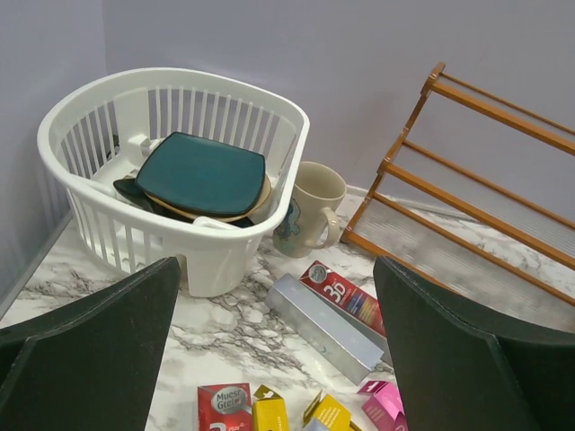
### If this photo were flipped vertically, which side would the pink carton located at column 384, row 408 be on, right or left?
right

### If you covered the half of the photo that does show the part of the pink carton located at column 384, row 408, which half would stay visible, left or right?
left

